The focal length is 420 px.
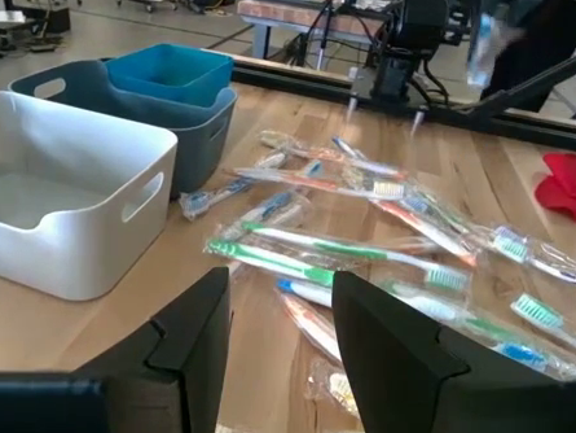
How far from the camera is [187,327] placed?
7.2 centimetres

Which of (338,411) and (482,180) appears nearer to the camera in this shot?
(338,411)

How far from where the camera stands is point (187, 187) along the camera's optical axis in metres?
0.405

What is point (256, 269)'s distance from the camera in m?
0.335

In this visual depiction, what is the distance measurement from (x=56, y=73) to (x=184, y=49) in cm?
23.6

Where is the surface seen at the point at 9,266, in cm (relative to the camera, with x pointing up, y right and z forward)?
(-3.4, -19.0, 26.7)

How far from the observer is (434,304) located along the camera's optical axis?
1.084 ft

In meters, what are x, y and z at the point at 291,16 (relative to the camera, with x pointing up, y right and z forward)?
(0.822, 0.012, 1.741)

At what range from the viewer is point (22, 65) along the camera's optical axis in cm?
339.8

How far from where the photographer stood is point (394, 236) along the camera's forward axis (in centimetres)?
41.4

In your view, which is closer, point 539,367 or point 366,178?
point 539,367

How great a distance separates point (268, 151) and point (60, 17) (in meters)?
5.041

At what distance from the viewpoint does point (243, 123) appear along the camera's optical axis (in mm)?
601

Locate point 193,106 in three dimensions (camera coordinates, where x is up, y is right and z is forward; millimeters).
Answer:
(127, -110, 479)

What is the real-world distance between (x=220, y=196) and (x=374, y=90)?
1.400ft

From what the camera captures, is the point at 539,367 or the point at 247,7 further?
the point at 247,7

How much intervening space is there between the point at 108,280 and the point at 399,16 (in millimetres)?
582

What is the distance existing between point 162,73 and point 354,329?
0.640 meters

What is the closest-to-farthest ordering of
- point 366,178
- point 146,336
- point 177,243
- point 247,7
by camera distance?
point 146,336, point 177,243, point 366,178, point 247,7

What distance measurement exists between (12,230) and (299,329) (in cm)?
19.8

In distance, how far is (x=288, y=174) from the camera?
47.3 centimetres

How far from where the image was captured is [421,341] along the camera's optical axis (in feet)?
0.231

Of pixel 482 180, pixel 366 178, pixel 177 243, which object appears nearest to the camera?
pixel 177 243
